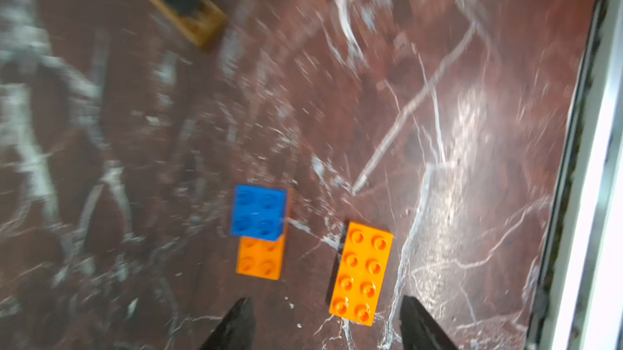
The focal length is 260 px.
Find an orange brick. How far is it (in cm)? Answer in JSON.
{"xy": [367, 249], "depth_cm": 18.7}
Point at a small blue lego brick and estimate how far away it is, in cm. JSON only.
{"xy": [258, 215], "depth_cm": 17.4}
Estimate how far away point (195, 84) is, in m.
0.209
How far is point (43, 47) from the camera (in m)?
0.220
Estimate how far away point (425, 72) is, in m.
0.194
